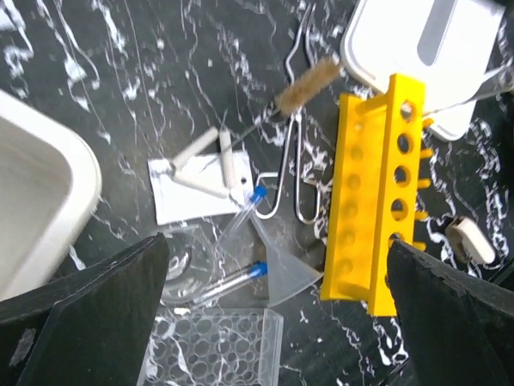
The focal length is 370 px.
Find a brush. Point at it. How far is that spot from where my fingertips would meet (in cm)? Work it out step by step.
Where the fingertips would meet: pixel (274, 243), depth ≈ 14.9 cm
Brush: pixel (323, 72), depth ≈ 39.7 cm
Ahead = object depth - fingertip depth = 39.7 - 14.9 = 24.8 cm
Right of the fingertips ≈ 4.9 cm
Down from the fingertips ≈ -15.3 cm
Straight-line distance = √(ahead² + right² + down²) = √(24.8² + 4.9² + (-15.3)²) = 29.5 cm
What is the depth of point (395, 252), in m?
0.14
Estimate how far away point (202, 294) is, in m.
0.36
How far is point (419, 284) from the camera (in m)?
0.11
